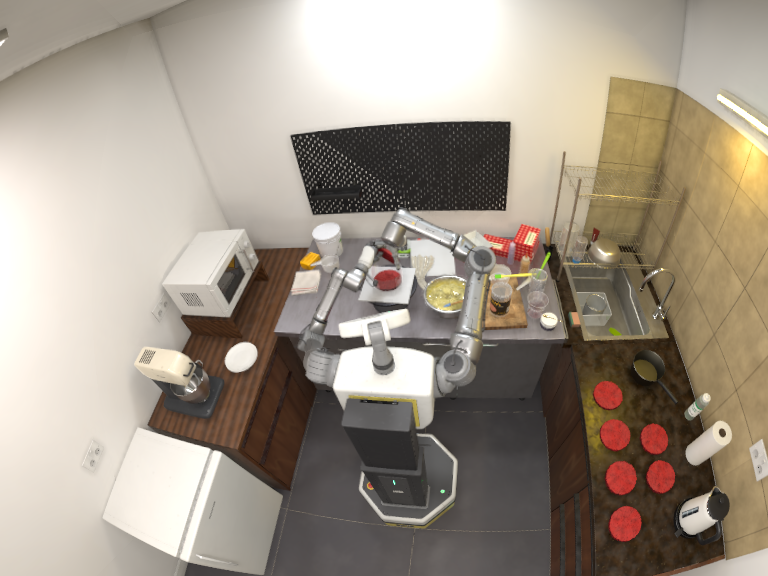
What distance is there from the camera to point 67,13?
0.540 meters

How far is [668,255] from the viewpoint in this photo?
1.654 metres

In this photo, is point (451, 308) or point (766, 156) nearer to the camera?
point (766, 156)

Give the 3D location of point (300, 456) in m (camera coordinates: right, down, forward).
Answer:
(-0.556, 1.121, 2.261)

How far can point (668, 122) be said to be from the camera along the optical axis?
1473 millimetres

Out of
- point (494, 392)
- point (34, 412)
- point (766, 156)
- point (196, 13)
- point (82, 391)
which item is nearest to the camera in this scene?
point (766, 156)

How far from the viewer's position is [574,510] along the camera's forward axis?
1.316 meters

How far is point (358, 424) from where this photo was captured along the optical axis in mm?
1029

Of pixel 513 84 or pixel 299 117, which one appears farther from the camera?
pixel 299 117

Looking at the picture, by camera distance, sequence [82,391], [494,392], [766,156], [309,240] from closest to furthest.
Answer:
1. [766,156]
2. [82,391]
3. [494,392]
4. [309,240]

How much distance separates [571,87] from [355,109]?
44.29 inches

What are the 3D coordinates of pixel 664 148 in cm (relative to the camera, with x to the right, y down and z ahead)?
(158.2, -78.7, 157.7)

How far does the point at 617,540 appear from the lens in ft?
3.269

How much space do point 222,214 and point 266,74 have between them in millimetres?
1092

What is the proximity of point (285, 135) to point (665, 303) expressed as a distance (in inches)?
93.50

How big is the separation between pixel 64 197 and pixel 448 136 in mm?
1892

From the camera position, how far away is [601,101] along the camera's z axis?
1.517 metres

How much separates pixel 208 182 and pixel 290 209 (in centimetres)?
60.9

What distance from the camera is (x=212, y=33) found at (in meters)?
1.512

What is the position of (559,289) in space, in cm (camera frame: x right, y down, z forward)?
(98.9, 0.8, 193.9)

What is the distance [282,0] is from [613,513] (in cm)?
268.5

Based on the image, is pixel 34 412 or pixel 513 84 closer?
pixel 34 412

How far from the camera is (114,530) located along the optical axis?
126.0 centimetres
